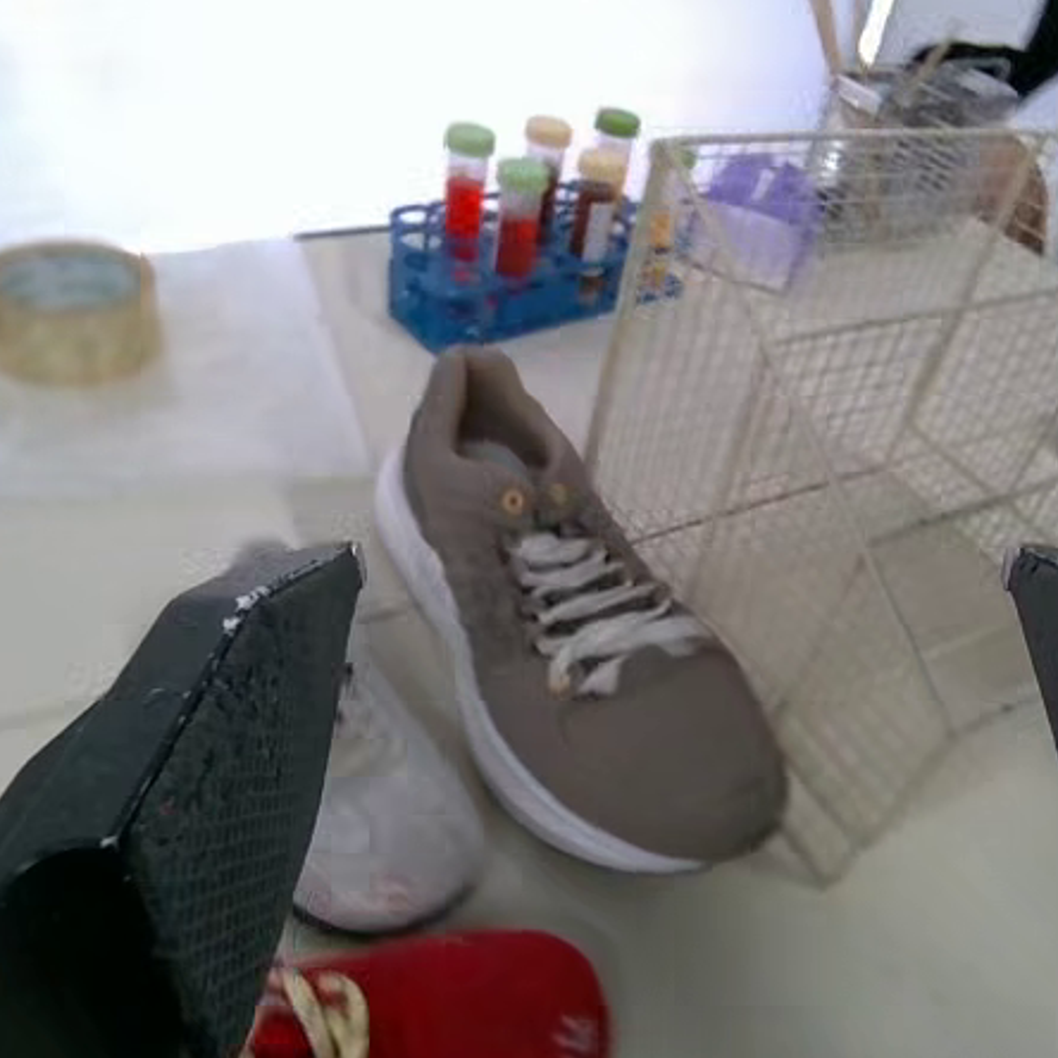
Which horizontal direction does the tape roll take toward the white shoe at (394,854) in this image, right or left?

right

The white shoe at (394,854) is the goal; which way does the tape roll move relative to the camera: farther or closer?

closer

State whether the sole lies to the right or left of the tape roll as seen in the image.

right

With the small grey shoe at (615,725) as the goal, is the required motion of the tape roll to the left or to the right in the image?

right

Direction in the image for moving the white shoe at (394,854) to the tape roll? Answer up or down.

up

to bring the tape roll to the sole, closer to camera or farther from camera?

closer

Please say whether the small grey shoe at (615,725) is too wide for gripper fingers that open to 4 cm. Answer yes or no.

Yes.

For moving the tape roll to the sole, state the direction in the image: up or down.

down

